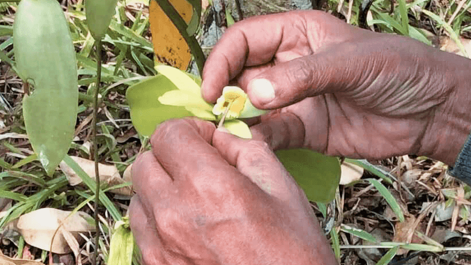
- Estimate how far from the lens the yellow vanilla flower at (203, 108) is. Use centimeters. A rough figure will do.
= 74
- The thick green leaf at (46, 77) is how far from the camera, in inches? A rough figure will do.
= 26
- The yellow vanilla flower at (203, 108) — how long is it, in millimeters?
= 70
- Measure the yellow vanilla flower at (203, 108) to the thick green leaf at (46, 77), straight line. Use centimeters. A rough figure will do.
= 12
